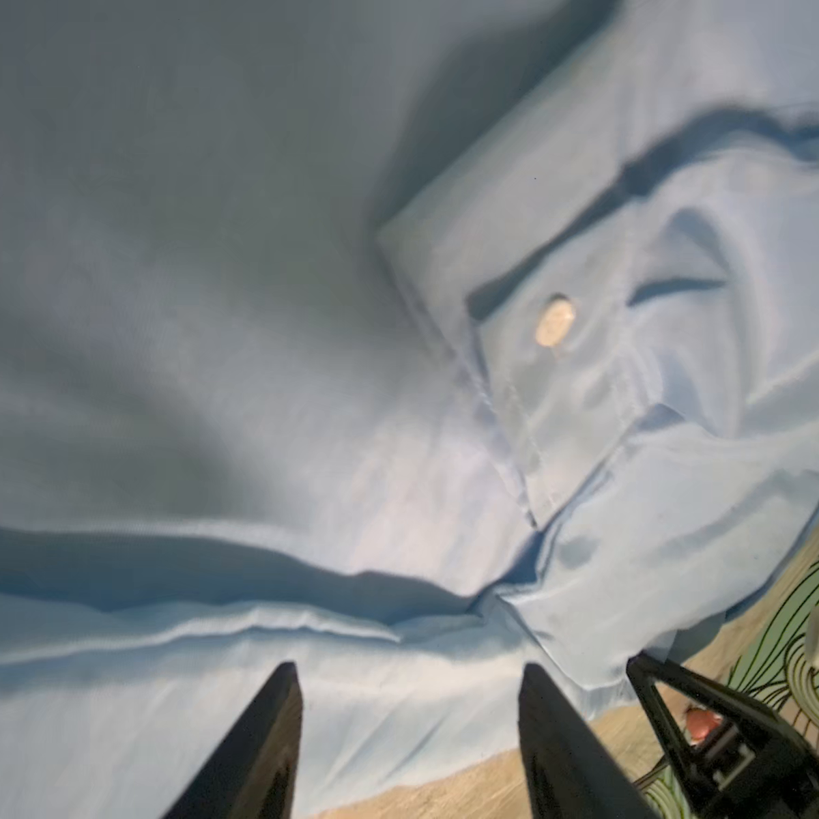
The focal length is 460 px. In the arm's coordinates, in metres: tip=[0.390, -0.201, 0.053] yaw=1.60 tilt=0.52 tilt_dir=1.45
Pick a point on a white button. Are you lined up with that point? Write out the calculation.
White button: at (555, 322)
Spot straight below the gripper: (324, 541)
Gap right in the image ~ 0.061 m
Gap up in the image ~ 0.052 m
Image right, in the arm's axes = (cos(yaw), sin(yaw)) = (cos(1.60), sin(1.60)) = (-0.029, 1.000)
Image up, in the arm's axes = (-sin(yaw), cos(yaw)) = (-1.000, -0.029)
Move = gap right * image right + gap up * image up = 0.061 * (-0.029, 1.000) + 0.052 * (-1.000, -0.029) = (-0.054, 0.059) m
New position = tip + move = (0.390, -0.201) + (-0.054, 0.059) = (0.336, -0.142) m
Length of the move = sqrt((-0.054)**2 + 0.059**2) = 0.080 m
Lined up (within 0.02 m)? 0.080 >= 0.02, so no
